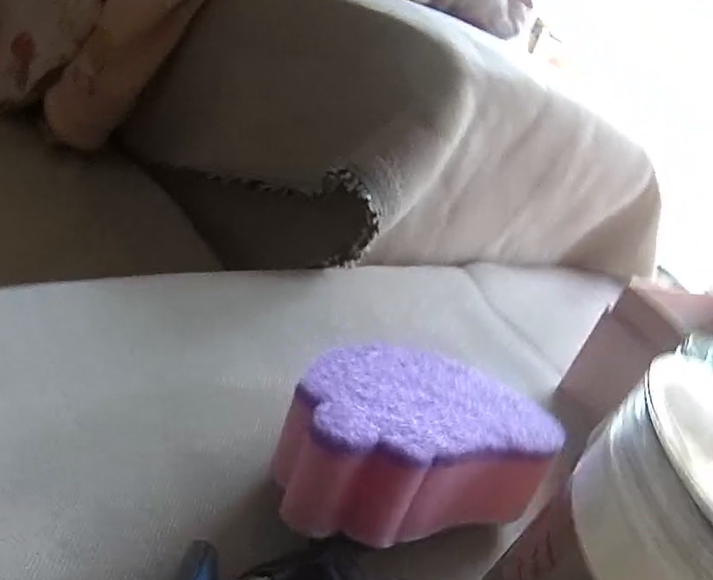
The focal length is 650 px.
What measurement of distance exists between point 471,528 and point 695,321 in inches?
9.75

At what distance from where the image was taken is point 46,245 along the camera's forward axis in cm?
37.0

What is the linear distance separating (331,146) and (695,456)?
11.29 inches

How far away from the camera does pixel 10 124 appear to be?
0.511 metres

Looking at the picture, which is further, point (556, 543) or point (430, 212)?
point (430, 212)

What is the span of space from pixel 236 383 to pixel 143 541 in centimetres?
7.7

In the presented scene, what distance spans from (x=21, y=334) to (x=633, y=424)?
0.185m

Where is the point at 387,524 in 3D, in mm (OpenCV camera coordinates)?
(8, 55, 148)

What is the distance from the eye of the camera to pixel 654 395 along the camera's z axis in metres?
0.108

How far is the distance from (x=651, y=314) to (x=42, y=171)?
418mm

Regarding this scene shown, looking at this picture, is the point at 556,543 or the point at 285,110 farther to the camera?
the point at 285,110

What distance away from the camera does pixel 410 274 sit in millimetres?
343

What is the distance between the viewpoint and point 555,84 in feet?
1.215

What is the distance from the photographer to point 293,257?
36.3cm

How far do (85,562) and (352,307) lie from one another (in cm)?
17.8

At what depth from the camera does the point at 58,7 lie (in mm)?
460

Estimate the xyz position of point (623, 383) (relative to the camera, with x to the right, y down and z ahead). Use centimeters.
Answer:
(12.6, 3.9, 28.8)

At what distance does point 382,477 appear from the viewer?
5.71 inches

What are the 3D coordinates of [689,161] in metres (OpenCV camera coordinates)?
(1.263, -0.528, 2.233)

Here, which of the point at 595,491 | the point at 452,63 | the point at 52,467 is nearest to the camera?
the point at 595,491

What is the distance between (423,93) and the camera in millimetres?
304

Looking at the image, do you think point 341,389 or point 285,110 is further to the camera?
point 285,110

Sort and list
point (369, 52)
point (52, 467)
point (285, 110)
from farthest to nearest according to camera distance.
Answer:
1. point (285, 110)
2. point (369, 52)
3. point (52, 467)
